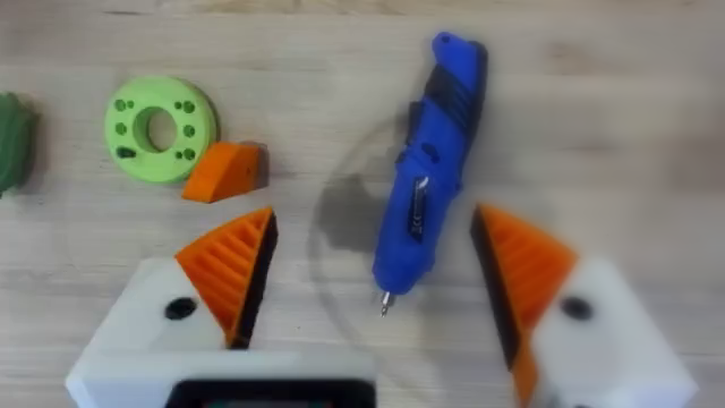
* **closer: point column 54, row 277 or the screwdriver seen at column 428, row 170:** The screwdriver seen at column 428, row 170
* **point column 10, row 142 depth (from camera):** 35 cm
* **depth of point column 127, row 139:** 34 cm
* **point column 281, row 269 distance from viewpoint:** 37 cm
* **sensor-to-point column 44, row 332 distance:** 39 cm
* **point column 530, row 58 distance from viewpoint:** 34 cm
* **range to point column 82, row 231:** 37 cm
